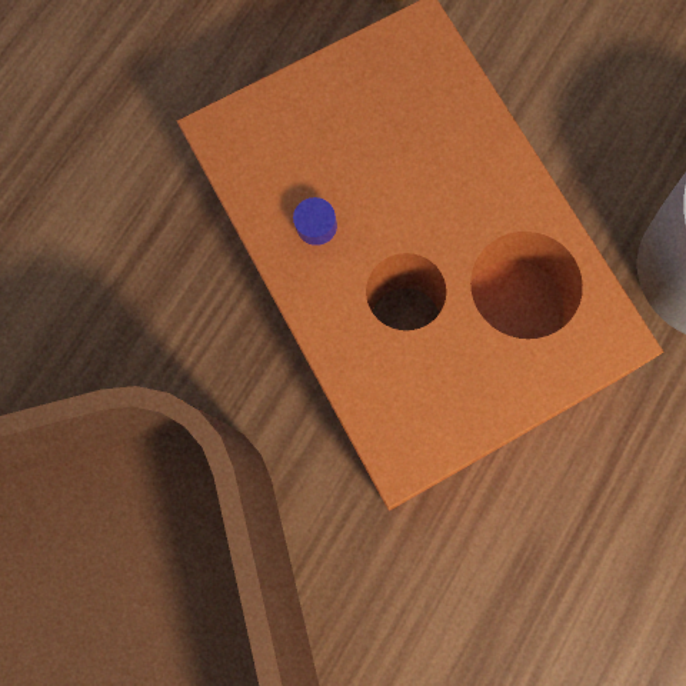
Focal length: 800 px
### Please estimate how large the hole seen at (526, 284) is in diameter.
37 millimetres

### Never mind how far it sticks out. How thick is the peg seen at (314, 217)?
14 millimetres

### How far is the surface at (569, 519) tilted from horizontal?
0°

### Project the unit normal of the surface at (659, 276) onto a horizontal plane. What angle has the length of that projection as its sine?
87°

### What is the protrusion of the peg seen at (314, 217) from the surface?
8 millimetres

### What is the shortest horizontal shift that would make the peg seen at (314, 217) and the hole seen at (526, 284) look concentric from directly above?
73 millimetres

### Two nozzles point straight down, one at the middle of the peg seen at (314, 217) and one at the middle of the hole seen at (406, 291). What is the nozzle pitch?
38 millimetres

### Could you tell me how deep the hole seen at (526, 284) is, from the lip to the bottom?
31 millimetres

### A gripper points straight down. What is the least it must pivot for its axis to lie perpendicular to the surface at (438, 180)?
0°

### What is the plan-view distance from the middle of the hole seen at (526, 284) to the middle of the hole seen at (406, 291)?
40 millimetres

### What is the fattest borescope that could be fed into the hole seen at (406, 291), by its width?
27 millimetres

